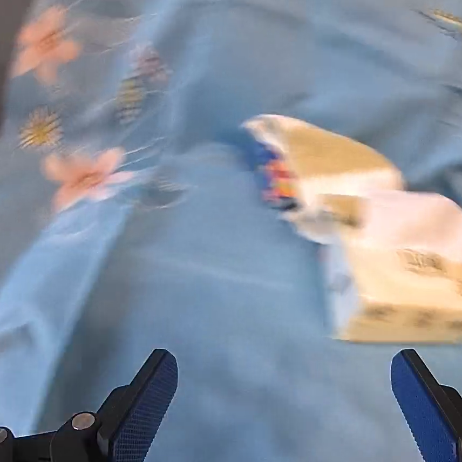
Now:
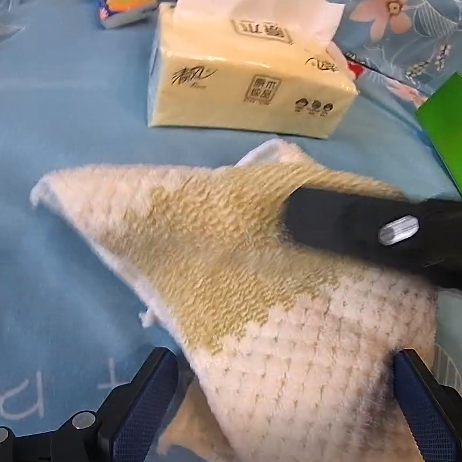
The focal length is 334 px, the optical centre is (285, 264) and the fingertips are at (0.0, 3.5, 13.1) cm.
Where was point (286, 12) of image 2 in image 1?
[439, 238]
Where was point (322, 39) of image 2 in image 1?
out of view
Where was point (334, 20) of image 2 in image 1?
out of view
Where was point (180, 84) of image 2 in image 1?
[369, 319]
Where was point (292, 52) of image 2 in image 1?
[447, 285]
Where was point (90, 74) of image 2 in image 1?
[271, 271]
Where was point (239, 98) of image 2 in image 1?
[407, 325]
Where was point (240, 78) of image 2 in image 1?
[411, 314]
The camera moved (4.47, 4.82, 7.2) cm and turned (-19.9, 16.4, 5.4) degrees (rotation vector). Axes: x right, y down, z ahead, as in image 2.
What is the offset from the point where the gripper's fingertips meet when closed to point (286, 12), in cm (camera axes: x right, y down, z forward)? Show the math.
Match in image 1: (439, 238)
Lens distortion: too large to triangulate
Depth by eye ≈ 17.2 cm
Right of the camera ≈ 0.1 cm
Down from the camera ≈ -16.4 cm
From the fingertips = (right, down, depth) - fingertips = (0.1, -16.4, 17.2) - (0.0, 3.5, 13.1) = (0.1, -19.9, 4.1) cm
Would the fingertips close on that exact spot? no
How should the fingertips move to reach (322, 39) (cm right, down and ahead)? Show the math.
Match in image 1: out of view, so can't triangulate
Depth by eye ≈ 19.2 cm
Right of the camera ≈ 2.6 cm
Down from the camera ≈ -15.6 cm
From the fingertips = (right, down, depth) - fingertips = (2.6, -15.6, 19.2) - (0.0, 3.5, 13.1) = (2.6, -19.1, 6.1) cm
Would the fingertips close on that exact spot? no
